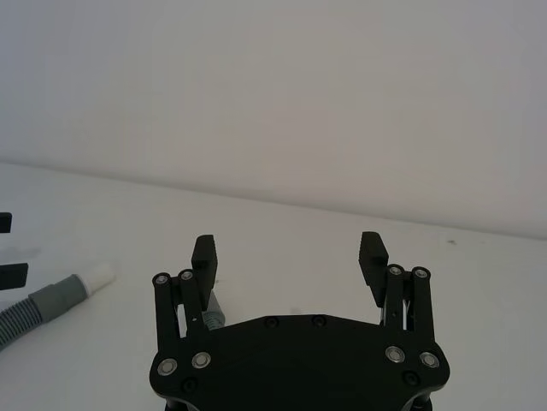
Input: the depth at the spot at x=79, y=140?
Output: 50.1 cm
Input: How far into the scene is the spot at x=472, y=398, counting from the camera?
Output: 22.9 cm
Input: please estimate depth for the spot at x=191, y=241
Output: 35.7 cm
